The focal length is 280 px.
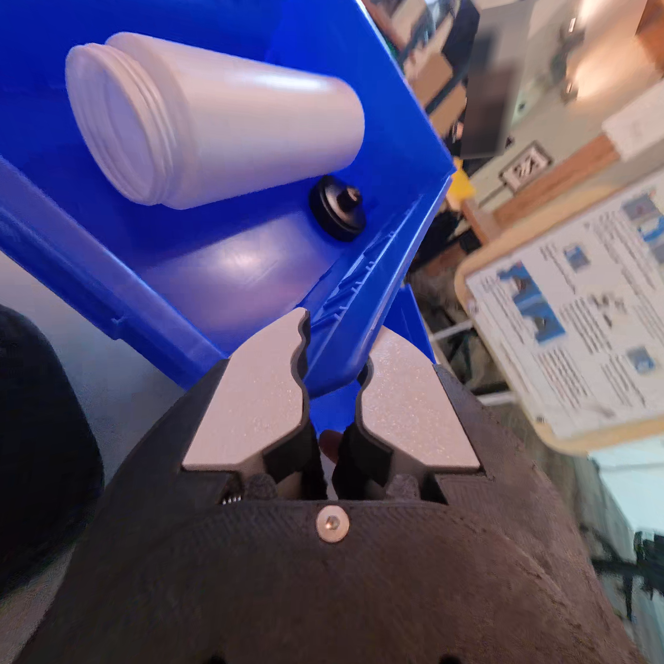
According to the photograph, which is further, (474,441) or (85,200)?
(85,200)

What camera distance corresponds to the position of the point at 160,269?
0.552 feet

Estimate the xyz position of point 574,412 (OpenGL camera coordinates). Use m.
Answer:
(0.362, -0.120, -0.415)

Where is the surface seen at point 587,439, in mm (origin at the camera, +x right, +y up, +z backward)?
(381, -160, -415)

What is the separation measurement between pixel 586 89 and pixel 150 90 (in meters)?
7.021

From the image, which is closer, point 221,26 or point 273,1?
point 221,26

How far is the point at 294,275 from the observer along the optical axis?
234mm

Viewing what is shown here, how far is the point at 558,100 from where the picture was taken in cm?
460.0

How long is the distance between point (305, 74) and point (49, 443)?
31.0cm

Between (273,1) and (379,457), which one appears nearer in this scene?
(379,457)

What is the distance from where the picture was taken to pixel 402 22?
245.6 cm

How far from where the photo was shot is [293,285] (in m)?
0.229

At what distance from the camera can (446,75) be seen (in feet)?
4.885

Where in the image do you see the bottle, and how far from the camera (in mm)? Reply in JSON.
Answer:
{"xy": [215, 118], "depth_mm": 139}

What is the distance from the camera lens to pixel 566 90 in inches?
178.21

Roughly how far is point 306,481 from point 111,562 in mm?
233

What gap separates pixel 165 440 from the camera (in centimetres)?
6.8

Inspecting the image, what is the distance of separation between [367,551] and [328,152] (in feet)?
0.826
